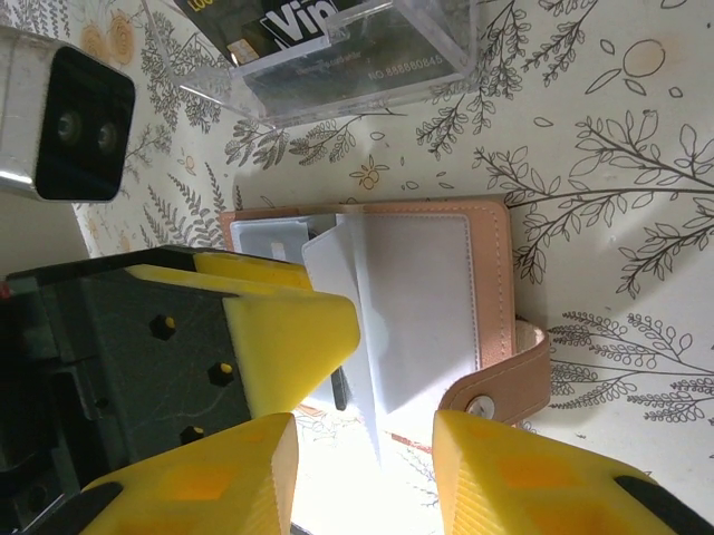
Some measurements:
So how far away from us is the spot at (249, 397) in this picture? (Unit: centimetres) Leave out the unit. 10.3
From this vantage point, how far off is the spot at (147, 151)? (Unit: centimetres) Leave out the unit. 27.6
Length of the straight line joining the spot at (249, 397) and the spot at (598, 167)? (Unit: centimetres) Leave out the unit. 11.3
